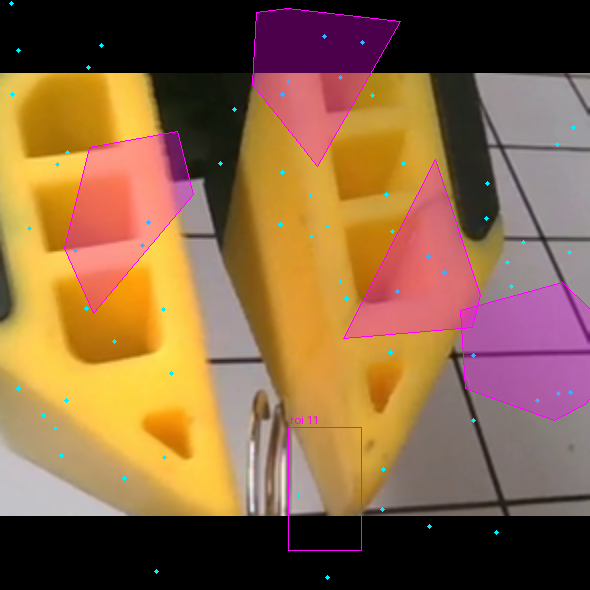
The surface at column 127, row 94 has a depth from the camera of 3.7 inches.
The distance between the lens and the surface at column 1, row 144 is 3.5 inches.
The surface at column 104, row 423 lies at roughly 3.4 inches from the camera.
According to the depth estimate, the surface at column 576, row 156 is 26.6 inches from the camera.
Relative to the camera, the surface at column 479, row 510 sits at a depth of 17.8 inches.
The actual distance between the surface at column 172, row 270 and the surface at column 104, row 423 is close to 0.7 inches.
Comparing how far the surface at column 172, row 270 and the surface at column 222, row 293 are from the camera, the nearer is the surface at column 172, row 270.
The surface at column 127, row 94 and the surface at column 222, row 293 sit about 16.5 inches from each other.
